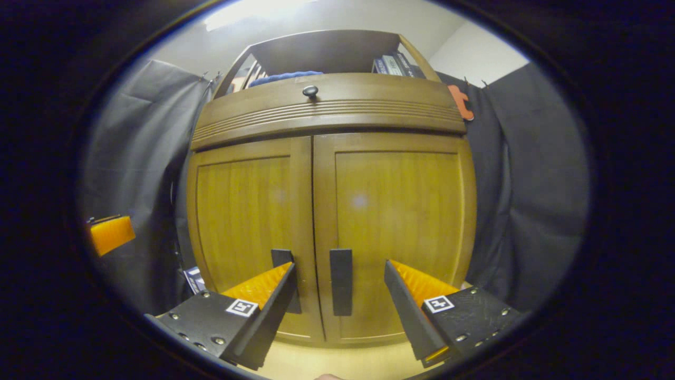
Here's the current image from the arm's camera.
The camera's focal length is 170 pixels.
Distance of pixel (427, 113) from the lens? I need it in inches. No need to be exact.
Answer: Roughly 9 inches.
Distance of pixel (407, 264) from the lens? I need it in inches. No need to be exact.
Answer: Roughly 9 inches.
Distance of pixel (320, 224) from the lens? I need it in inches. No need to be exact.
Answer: Roughly 10 inches.
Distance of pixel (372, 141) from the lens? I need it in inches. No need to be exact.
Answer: Roughly 10 inches.
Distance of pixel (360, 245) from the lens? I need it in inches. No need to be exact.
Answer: Roughly 9 inches.
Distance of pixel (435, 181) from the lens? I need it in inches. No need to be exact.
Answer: Roughly 9 inches.
